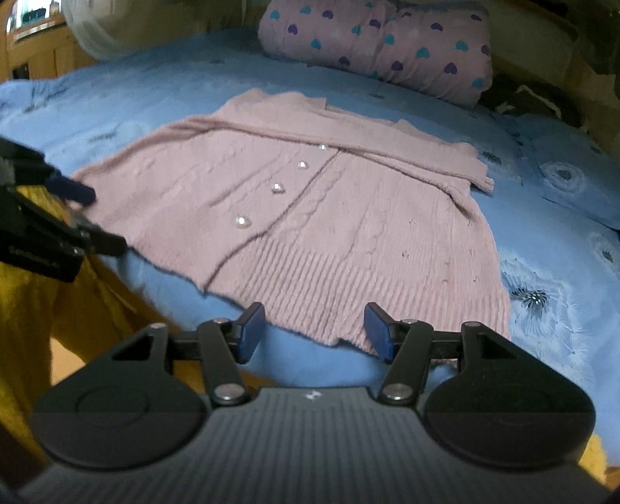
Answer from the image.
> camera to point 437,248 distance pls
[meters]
approx. 0.236 meters
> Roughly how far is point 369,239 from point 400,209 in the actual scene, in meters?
approx. 0.070 meters
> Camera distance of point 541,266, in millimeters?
approx. 254 millimeters
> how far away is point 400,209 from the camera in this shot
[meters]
approx. 0.278 meters
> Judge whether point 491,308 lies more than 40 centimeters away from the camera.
no
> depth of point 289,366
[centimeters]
approx. 14.6 centimeters
